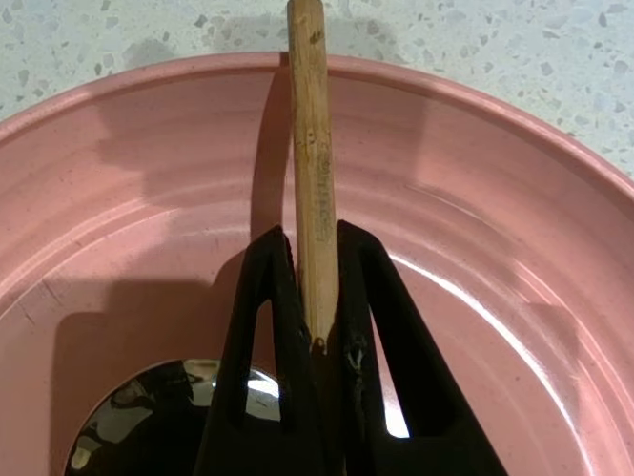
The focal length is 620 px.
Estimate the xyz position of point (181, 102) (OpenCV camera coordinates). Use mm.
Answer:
(-27, -26, 122)

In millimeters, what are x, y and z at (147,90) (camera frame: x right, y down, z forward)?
(-33, -28, 119)

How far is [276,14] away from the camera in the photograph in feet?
0.496

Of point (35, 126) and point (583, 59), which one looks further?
point (583, 59)

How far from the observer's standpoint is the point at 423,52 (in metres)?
0.152

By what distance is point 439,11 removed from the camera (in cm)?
15.4

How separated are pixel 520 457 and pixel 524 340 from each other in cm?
2.4

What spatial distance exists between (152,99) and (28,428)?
7.1cm

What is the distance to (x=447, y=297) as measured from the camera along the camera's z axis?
0.134 metres

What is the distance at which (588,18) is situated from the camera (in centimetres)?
15.4

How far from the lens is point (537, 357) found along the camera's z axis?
0.433 ft

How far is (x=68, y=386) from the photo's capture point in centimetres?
12.3

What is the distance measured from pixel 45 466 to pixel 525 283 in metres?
0.106

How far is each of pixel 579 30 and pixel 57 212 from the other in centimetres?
12.4

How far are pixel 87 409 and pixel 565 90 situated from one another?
0.419 ft

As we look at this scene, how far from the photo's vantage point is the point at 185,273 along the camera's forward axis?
0.130 metres

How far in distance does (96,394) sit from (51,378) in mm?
10

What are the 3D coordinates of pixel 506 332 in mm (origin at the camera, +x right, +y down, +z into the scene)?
(39, 20, 133)

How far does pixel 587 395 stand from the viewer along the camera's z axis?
13.0cm
